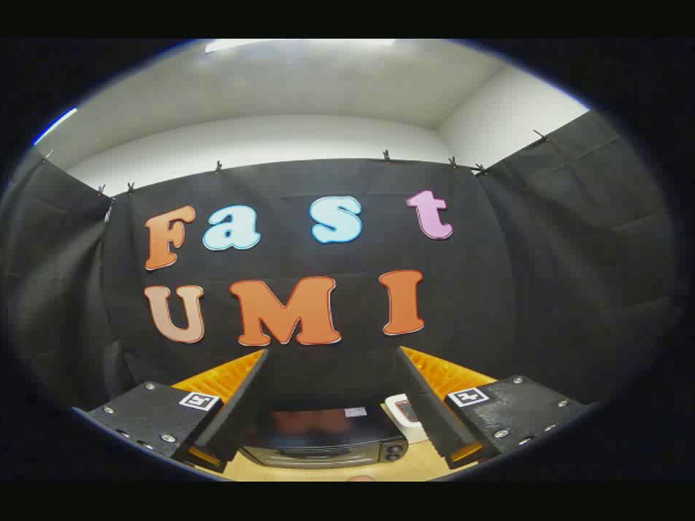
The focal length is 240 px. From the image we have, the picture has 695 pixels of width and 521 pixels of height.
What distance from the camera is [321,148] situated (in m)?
1.91

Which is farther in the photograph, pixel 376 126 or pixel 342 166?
pixel 376 126

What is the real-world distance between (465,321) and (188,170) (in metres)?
2.37

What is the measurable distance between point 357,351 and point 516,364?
2.980 ft

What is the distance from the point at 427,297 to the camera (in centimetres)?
95.4

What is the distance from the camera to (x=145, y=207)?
2.891 feet

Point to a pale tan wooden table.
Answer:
[297,472]

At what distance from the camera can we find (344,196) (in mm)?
1021

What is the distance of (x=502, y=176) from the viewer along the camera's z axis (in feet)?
3.84

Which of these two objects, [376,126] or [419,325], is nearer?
[419,325]

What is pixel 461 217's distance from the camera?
43.31 inches

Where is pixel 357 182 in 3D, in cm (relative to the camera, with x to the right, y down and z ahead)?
(5.3, -41.7, 105.5)

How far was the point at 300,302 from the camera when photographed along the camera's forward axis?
87.5 centimetres

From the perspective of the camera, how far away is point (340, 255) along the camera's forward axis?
94.8cm

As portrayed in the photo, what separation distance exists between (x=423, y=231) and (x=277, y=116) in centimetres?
210.1

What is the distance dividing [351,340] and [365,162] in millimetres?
949

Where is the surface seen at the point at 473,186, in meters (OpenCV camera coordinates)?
(0.735, -0.499, 1.183)
